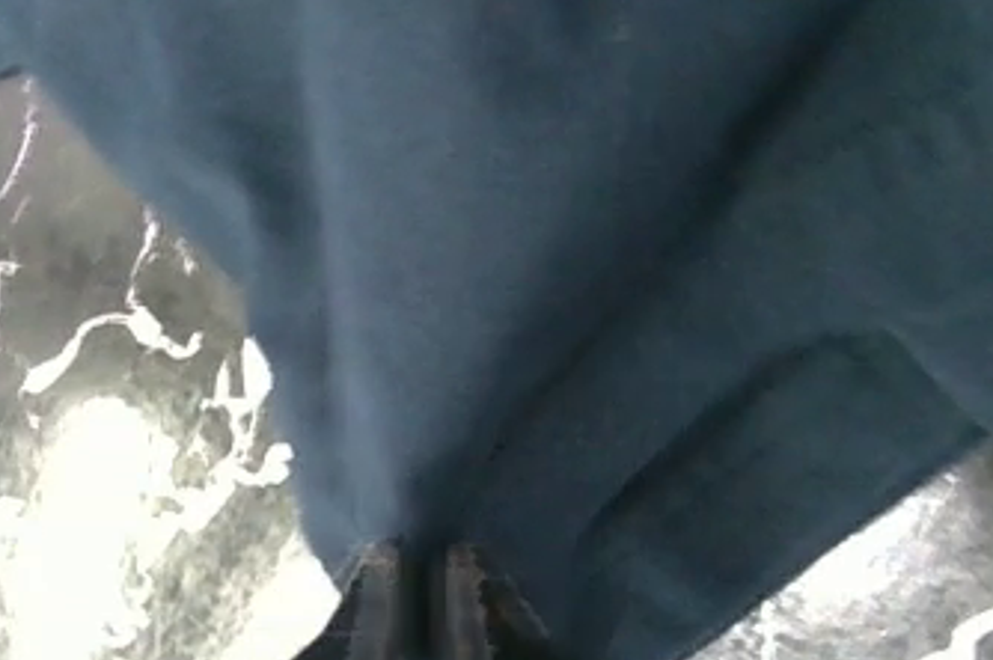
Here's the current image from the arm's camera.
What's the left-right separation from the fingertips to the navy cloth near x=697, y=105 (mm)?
33mm right
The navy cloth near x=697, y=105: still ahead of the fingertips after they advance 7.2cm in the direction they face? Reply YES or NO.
NO
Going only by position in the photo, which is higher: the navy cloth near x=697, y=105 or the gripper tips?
the navy cloth near x=697, y=105
